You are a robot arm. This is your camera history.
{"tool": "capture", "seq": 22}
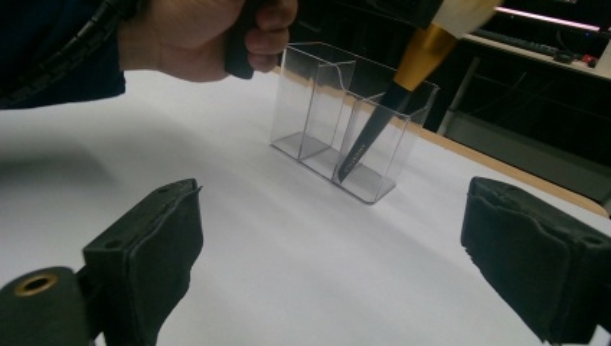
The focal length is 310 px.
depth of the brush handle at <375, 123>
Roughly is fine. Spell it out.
twenty-four centimetres
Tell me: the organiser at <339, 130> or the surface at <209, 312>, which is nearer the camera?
the surface at <209, 312>
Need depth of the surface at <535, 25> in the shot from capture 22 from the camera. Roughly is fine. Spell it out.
one hundred twenty-six centimetres
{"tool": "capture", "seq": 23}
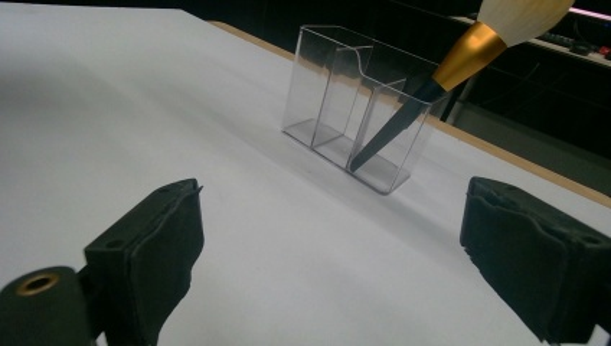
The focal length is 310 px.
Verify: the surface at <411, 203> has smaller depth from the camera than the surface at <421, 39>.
yes
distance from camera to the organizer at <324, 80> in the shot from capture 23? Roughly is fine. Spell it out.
twenty-six centimetres
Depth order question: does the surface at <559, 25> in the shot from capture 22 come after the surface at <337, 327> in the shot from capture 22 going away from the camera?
yes
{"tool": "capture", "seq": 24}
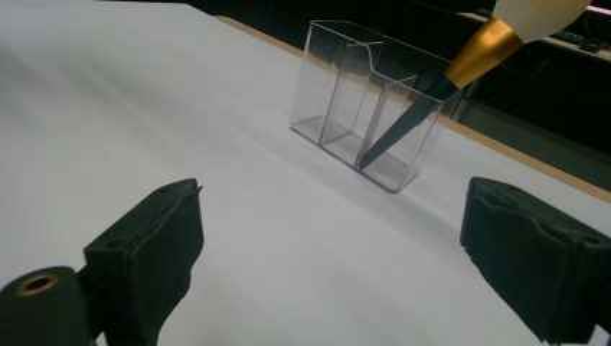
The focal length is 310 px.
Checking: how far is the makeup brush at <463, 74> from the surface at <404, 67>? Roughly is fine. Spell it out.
six centimetres
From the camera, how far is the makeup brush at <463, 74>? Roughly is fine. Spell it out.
twenty-two centimetres
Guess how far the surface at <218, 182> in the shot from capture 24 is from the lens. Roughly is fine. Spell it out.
twenty-three centimetres
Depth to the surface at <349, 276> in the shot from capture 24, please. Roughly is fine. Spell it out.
nineteen centimetres
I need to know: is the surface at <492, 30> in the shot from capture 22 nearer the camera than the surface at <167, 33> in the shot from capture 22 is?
no
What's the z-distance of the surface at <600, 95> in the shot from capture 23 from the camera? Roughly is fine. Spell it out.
one hundred twenty-nine centimetres
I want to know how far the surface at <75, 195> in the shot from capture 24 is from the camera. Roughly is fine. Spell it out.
nineteen centimetres
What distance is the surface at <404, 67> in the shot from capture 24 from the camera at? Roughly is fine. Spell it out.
twenty-eight centimetres
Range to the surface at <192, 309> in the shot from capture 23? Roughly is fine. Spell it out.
fifteen centimetres
